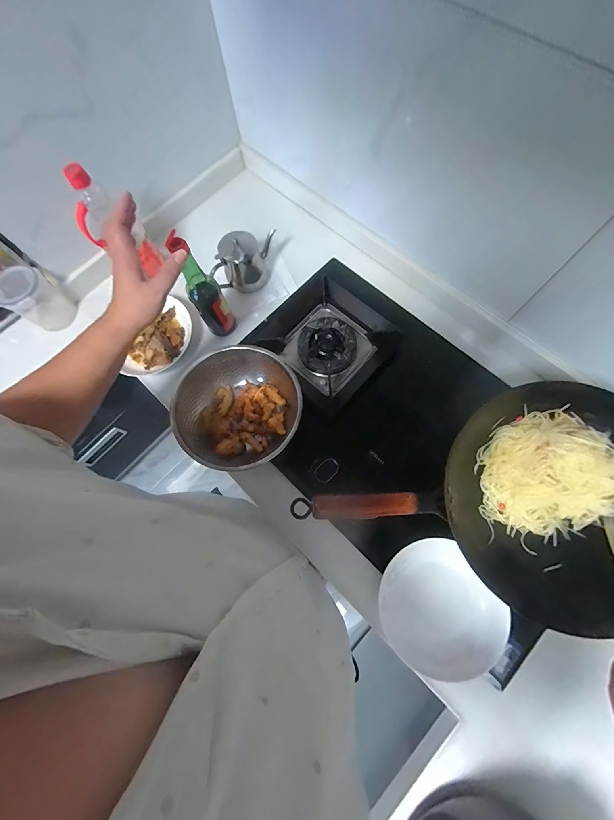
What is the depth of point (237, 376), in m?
0.576
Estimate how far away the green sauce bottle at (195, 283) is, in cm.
62.5
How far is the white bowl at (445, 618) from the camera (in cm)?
52.6
